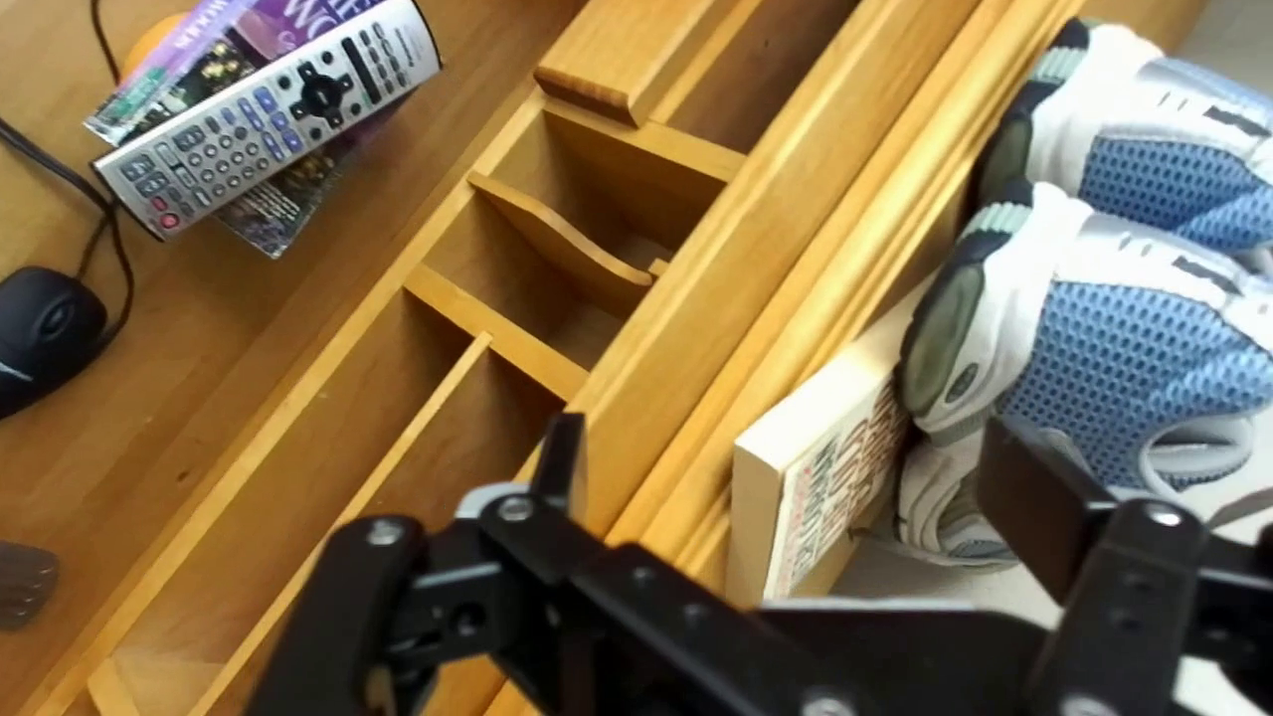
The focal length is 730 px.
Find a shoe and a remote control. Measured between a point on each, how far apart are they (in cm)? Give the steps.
Shoe: at (1089, 329), depth ≈ 23.2 cm
Remote control: at (187, 167), depth ≈ 38.3 cm
Gap across the image ≈ 39.1 cm
Depth gap = 38.3 - 23.2 = 15.1 cm
Distance = √(gap across the image² + depth gap²) = √(39.1² + 15.1²) = 41.9 cm
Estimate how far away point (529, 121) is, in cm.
45.5
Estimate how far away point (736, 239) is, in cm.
28.9
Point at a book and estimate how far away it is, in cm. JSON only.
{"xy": [819, 448], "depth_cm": 25.8}
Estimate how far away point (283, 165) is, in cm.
41.8
